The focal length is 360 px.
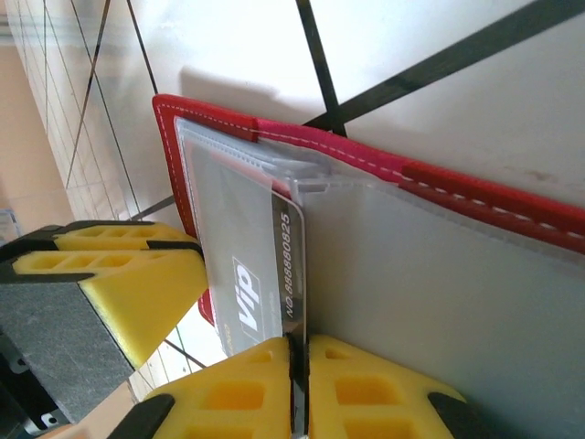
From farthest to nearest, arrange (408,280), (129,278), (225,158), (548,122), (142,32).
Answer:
(142,32) → (129,278) → (225,158) → (408,280) → (548,122)

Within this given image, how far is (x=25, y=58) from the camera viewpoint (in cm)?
56.4

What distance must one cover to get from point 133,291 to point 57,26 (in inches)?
11.44

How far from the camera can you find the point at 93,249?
0.470 feet

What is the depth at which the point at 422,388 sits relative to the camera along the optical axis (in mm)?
65

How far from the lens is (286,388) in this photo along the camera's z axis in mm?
66

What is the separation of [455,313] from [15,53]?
0.896m

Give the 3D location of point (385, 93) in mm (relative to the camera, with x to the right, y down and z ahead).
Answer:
(17, -23, 65)

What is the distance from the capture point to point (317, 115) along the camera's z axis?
80 mm

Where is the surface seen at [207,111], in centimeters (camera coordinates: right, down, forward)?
(-2.4, -3.2, 10.4)

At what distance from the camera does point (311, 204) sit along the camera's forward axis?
0.075 meters

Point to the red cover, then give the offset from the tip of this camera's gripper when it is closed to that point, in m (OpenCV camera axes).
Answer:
(457, 183), offset (0.024, -0.041, -0.037)

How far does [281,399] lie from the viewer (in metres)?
0.062

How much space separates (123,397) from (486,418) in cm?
84.4

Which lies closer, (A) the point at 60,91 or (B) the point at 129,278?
(B) the point at 129,278

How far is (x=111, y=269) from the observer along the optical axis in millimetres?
117

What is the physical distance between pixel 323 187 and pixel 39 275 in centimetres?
9.7

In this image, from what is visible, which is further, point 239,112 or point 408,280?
point 239,112
